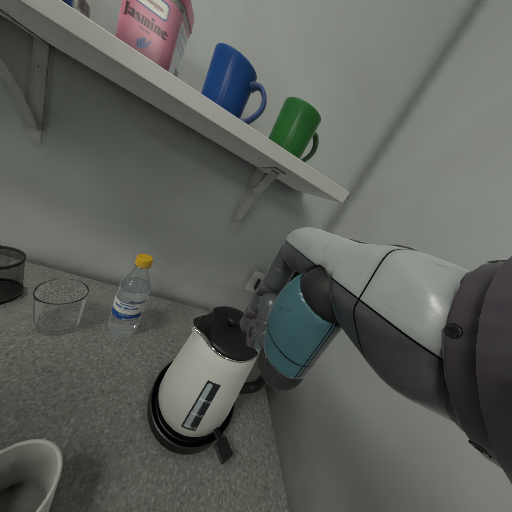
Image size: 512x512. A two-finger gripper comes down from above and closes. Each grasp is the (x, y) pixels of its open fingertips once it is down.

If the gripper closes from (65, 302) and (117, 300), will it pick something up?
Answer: No

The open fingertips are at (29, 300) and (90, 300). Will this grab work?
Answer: Yes

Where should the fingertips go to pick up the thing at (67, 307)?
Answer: [[27, 303], [89, 300]]

